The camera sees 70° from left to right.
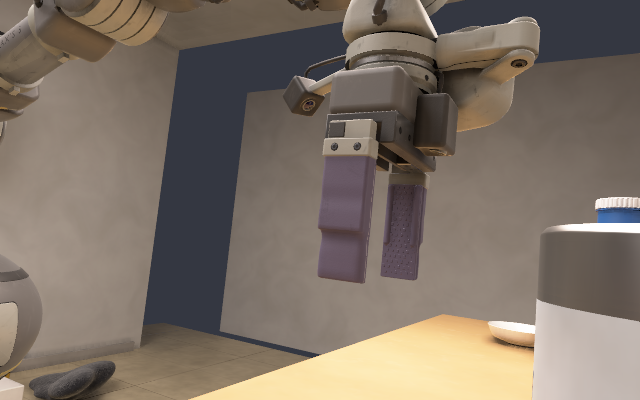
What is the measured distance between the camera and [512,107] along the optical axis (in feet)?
13.210

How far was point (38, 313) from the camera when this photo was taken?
696 mm

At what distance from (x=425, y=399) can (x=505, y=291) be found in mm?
3421

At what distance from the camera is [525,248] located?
3823 mm

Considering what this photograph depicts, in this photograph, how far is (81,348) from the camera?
3.667 meters

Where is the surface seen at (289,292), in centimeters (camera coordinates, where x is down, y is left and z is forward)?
(99.0, 32.7, 487.2)

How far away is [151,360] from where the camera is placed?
381.3 cm

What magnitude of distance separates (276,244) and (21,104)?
446.5cm

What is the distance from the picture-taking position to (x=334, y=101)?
0.295 m

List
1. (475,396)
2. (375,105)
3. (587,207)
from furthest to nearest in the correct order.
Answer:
(587,207), (475,396), (375,105)

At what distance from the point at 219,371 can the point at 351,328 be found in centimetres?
137.9

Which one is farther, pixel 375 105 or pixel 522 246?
pixel 522 246

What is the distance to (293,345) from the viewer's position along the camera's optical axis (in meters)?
4.763

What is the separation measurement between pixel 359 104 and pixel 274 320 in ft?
15.924

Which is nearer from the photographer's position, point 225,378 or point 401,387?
point 401,387

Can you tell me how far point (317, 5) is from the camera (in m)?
0.387

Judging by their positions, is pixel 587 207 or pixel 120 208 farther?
pixel 120 208

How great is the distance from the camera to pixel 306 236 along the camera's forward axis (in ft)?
15.959

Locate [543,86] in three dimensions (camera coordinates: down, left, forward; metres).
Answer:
(-0.979, -1.929, 3.926)

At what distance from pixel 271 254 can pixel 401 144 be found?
4.846m

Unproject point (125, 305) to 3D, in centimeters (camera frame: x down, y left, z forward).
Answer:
(93.1, 171.6, 401.5)

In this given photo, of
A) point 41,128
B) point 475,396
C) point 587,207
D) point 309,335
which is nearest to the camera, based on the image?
point 475,396

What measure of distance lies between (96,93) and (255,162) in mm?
1992
